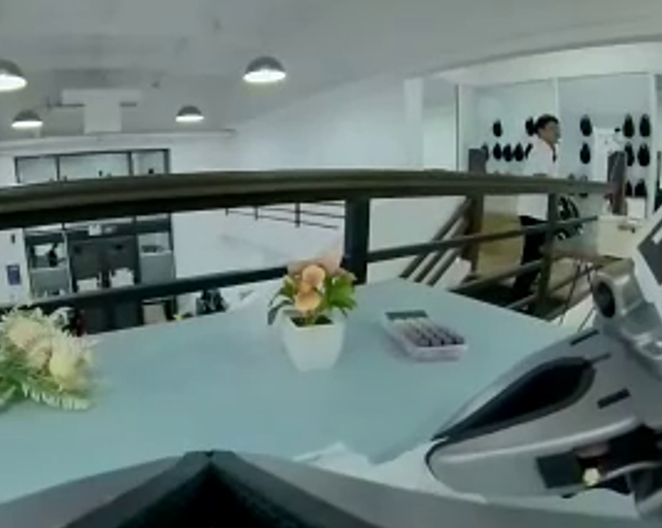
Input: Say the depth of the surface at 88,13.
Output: Roughly 317.3 cm.
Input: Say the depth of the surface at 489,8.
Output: Roughly 318.1 cm.
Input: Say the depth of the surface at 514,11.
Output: Roughly 308.6 cm.
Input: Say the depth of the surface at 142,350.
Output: Roughly 49.1 cm.
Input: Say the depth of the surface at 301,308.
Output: Roughly 46.0 cm.
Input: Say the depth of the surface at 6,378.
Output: Roughly 30.5 cm.
